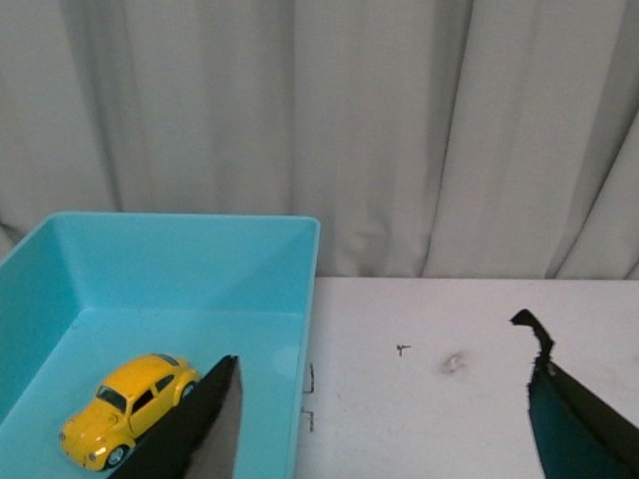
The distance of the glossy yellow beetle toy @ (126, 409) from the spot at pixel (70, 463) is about 5.5 cm.
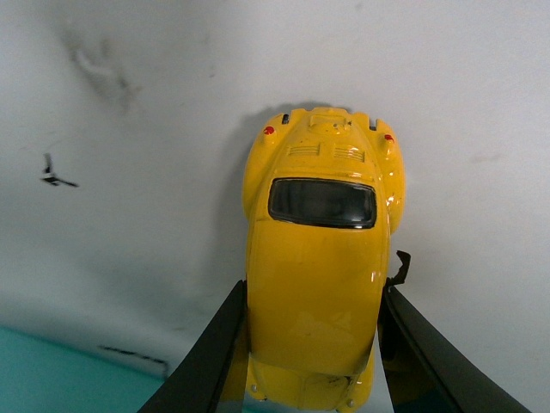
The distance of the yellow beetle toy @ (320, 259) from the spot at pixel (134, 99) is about 8.3 cm.
